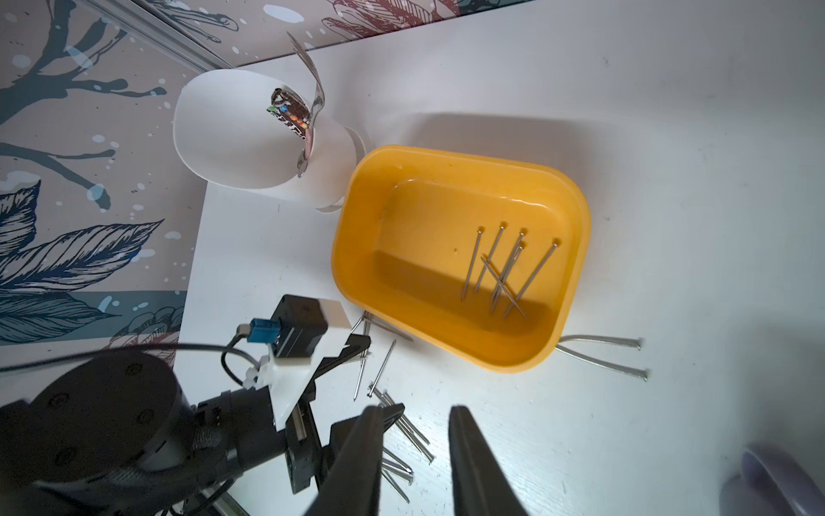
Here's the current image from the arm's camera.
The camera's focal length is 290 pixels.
Measure the sideways offset of the storage box at 353,259 from the jaws. Give it in millimeters. Leave out the unit. Positive means left.
75
What's the approach-axis offset to the storage box at 353,259 from the fingertips, in millimeters? Leave out the unit.
251
